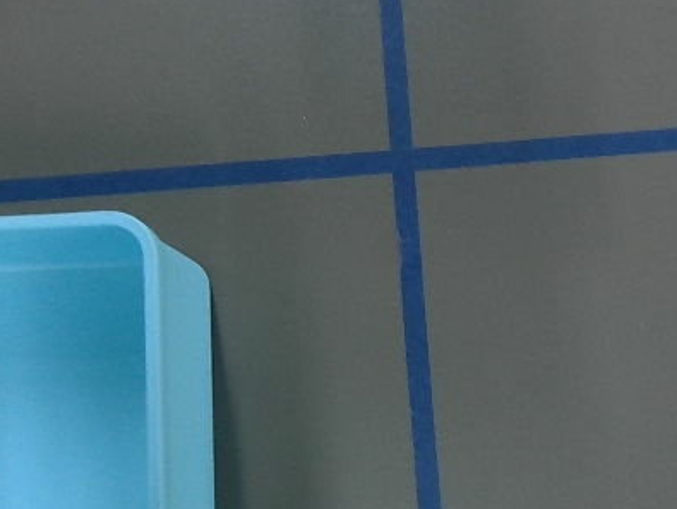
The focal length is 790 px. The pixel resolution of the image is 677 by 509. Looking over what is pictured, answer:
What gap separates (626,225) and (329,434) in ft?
0.53

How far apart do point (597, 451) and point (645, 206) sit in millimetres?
112

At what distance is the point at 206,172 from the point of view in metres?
0.36

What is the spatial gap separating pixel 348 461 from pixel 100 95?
200 mm

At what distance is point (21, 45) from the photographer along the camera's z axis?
1.231 feet

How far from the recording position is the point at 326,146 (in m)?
0.36

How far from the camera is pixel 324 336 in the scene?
356mm

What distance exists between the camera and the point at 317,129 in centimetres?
36.1

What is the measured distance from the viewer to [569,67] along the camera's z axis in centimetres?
35.4

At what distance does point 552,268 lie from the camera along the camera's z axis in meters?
0.35

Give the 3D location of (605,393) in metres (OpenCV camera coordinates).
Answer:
(0.119, 0.062, 0.344)

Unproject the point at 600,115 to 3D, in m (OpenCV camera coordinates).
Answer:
(0.119, -0.063, 0.351)

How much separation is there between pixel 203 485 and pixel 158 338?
0.316ft

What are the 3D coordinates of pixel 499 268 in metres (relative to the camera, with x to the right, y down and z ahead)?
(0.072, 0.006, 0.351)

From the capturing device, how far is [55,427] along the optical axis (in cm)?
36.0

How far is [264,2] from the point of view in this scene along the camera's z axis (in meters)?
0.37

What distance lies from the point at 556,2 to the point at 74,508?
31.2cm

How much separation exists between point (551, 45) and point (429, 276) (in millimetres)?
120
